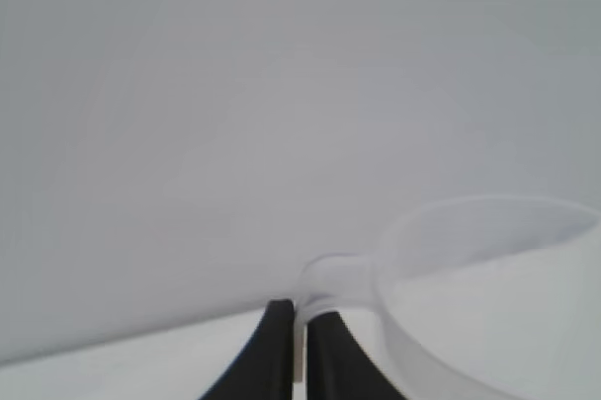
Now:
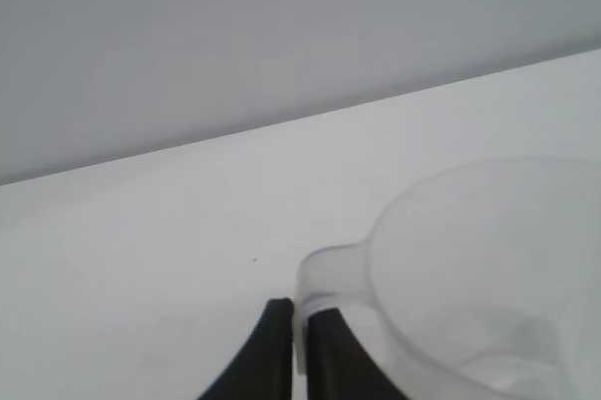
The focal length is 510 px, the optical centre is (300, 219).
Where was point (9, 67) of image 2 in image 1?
[39, 269]
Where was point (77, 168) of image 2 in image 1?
[100, 340]
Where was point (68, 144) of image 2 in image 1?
[92, 322]
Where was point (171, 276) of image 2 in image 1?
out of view
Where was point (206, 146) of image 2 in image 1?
[220, 320]
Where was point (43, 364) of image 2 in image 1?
out of view
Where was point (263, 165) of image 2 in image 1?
hidden
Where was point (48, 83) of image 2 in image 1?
[75, 277]
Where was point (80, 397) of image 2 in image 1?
out of view
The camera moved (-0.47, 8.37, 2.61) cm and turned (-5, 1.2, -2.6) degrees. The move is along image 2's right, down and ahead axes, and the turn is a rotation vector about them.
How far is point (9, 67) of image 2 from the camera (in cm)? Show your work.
Same point in image 1: (39, 269)
Lens distortion: small
With the camera's turn undone = (39, 269) rotated by (5, -1.2, 2.6) degrees = (25, 212)
Disparity in y = 212 - 67 = 145 px
Pixels from centre = 212 - 219 = -7 px
Depth = (focal length · move down - pixels from centre · move ahead) / disparity = (510 · 8.37 - (-7) · 2.61) / 145 = (4268.7 - (-18.27)) / 145 = 4286.97 / 145 = 29.6 cm
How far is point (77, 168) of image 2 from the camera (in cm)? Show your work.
Same point in image 1: (100, 340)
Lens distortion: small
With the camera's turn undone = (100, 340) rotated by (5, -1.2, 2.6) degrees = (87, 285)
Disparity in y = 285 - 168 = 117 px
Pixels from centre = 285 - 219 = 66 px
Depth = (focal length · move down - pixels from centre · move ahead) / disparity = (510 · 8.37 - 66 · 2.61) / 117 = (4268.7 - 172.26) / 117 = 4096.44 / 117 = 35.0 cm
